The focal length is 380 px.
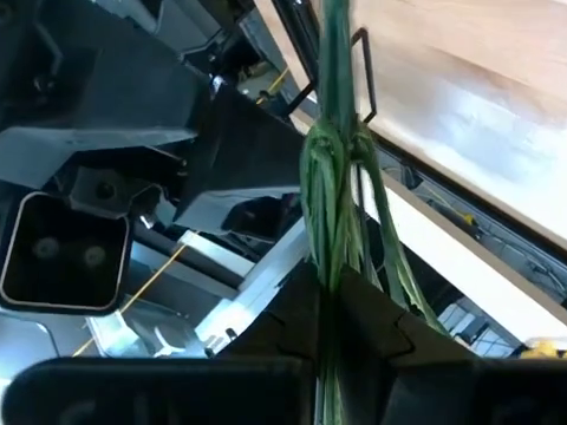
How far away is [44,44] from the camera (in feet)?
0.342

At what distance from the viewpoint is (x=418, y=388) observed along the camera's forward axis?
0.049 m

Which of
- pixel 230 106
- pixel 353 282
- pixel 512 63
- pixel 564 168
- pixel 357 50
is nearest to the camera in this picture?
pixel 353 282

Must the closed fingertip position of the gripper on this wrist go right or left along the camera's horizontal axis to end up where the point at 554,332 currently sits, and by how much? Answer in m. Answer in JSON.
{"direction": "right", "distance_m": 0.260}

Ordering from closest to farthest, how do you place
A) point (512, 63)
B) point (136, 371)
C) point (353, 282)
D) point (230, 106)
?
point (136, 371)
point (353, 282)
point (230, 106)
point (512, 63)

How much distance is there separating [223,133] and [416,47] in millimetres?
387

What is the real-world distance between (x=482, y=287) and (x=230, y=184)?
1.354ft

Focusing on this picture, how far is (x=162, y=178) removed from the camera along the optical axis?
160mm

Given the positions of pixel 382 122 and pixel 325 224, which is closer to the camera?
pixel 325 224

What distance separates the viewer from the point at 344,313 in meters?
0.083

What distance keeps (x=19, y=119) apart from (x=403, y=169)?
70.3 cm

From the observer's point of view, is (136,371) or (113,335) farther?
(113,335)

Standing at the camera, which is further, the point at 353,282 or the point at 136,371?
the point at 353,282

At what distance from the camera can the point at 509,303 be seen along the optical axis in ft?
1.363

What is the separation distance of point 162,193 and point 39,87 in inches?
2.59

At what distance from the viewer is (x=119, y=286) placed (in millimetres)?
158

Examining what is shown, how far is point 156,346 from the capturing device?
128.45 inches

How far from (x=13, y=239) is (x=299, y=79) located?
72.2 centimetres

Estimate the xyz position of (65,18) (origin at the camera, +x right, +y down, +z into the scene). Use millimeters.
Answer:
(-56, -50, 99)

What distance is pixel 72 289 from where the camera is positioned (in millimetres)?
147

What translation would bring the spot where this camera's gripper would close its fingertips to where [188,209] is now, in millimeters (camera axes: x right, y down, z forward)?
(-48, -21, 39)

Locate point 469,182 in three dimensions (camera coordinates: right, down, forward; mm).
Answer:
(298, -48, 608)

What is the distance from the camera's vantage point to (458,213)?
2.181 feet

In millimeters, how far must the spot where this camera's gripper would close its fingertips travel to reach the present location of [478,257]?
319

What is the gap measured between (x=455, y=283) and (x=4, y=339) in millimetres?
3543

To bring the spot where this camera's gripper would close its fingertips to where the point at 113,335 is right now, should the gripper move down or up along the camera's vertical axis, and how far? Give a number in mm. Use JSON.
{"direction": "down", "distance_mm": 1072}

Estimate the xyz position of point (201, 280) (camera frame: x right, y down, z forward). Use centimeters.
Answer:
(-102.8, 85.0, 478.0)
